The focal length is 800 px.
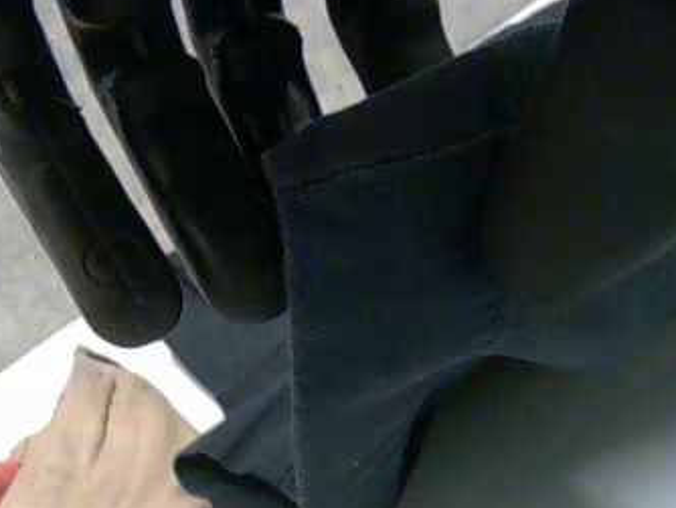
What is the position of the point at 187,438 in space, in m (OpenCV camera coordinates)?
(-0.069, 0.084, 0.356)

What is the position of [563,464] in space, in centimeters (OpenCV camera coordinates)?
(6.9, 6.5, 23.7)

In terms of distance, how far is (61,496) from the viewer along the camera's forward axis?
11.86 inches

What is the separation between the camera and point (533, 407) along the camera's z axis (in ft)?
0.87

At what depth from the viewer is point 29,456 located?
1.125 ft

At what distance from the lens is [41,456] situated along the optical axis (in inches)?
13.31

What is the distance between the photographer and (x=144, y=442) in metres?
0.34

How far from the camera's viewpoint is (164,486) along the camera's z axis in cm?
29.3

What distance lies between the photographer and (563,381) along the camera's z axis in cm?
26.7

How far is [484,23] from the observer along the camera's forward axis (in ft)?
2.55

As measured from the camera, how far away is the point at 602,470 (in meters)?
0.23
